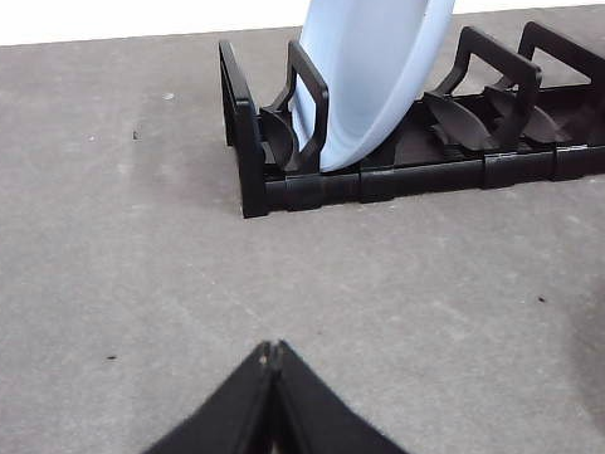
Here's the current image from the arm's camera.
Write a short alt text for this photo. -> A pale blue plate stands in a black rack on a grey surface, with dark gripper tips in the foreground.
Camera-to-plate rack near (452, 157) range? Use a full sentence. -> The plate rack near (452, 157) sits 15.5 inches from the camera.
Estimate the camera's range to the spot at pixel (47, 418). Use a full sentence. -> The estimated depth of the spot at pixel (47, 418) from the camera is 9.3 inches.
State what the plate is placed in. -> A black rack
Is distance camera to the blue plate near (381, 43) smaller than 20 inches? Yes or no? -> Yes
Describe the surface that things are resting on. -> A flat, speckled grey surface
